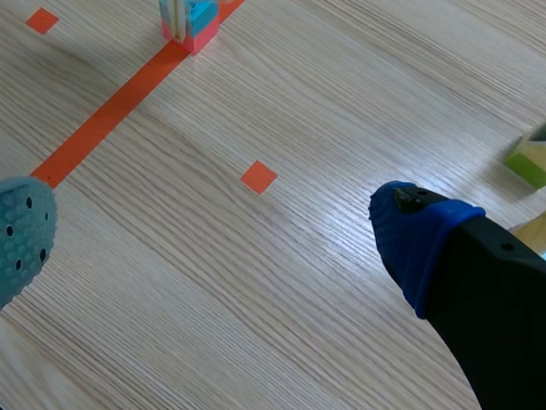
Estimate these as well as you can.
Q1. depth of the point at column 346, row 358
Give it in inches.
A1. 11.2

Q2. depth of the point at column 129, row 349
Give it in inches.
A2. 10.4

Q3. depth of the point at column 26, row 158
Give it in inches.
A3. 11.5

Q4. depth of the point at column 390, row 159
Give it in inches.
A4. 13.2

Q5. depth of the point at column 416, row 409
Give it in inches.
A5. 11.1

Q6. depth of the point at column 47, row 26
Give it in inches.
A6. 12.9

